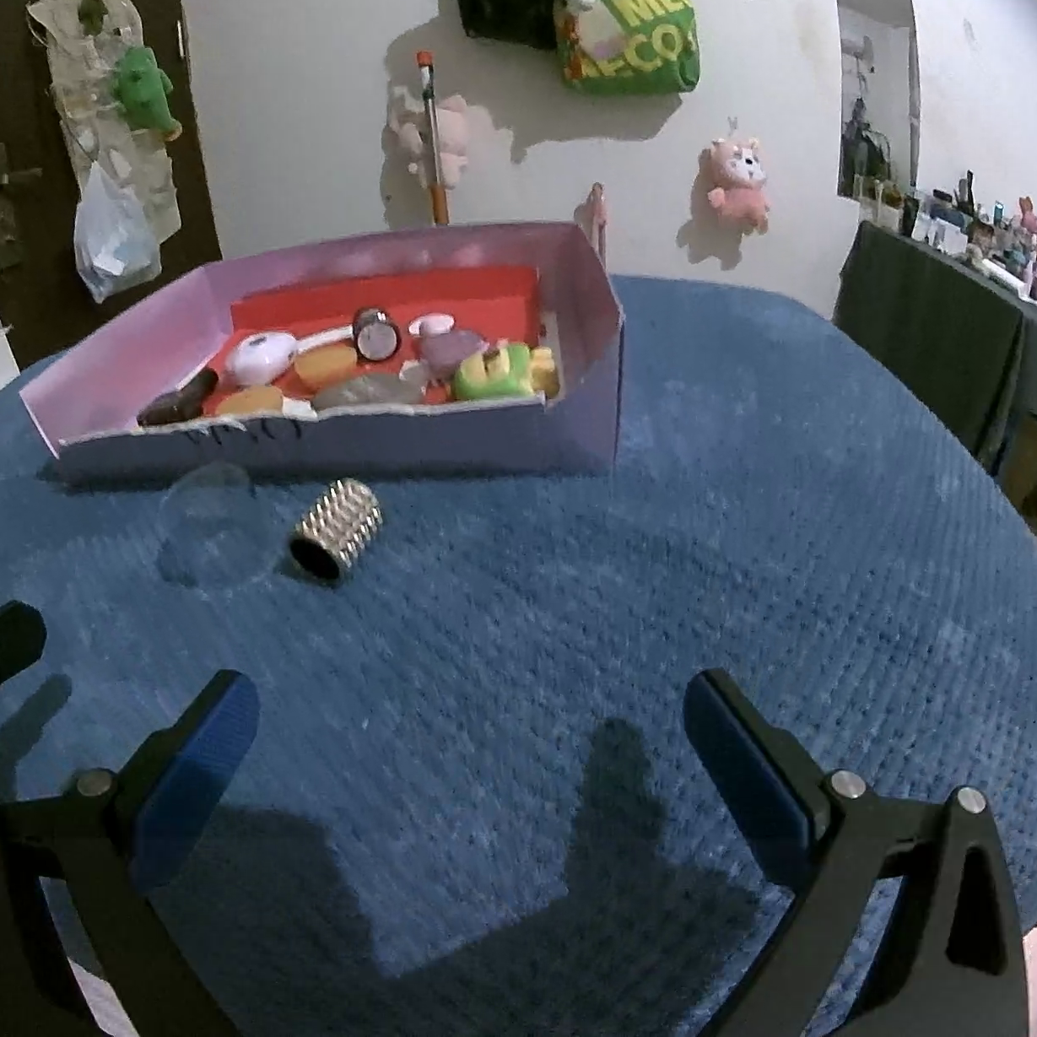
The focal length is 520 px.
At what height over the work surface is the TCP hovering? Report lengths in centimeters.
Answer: 1.6
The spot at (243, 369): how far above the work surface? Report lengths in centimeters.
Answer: 1.7
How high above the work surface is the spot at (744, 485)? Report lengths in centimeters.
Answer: 0.0
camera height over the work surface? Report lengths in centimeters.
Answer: 13.0
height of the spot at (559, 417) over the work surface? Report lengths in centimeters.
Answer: 3.1
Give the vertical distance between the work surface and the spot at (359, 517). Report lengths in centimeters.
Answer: 1.9
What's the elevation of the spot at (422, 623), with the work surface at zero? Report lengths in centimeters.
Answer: 0.0
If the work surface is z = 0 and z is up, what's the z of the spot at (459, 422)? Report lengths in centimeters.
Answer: 3.1
